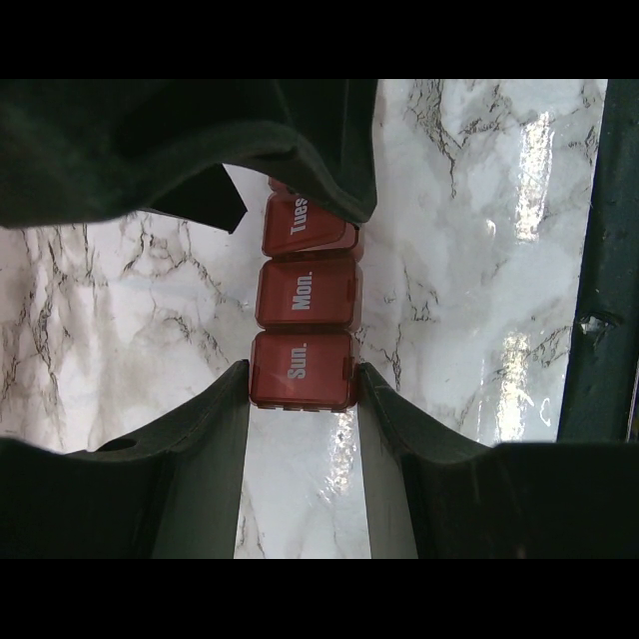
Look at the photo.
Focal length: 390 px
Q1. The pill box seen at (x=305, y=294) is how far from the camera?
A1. I'd say 14 cm.

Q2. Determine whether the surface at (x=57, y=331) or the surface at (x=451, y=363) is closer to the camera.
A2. The surface at (x=451, y=363), by the look of it.

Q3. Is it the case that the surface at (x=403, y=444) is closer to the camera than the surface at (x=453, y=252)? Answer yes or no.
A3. yes

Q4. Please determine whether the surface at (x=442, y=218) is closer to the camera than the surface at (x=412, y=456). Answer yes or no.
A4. no

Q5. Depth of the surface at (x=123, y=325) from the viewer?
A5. Estimated at 24 cm.

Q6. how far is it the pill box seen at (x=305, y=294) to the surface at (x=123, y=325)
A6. About 15 cm apart.

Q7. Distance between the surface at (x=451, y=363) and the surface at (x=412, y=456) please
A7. Roughly 14 cm.

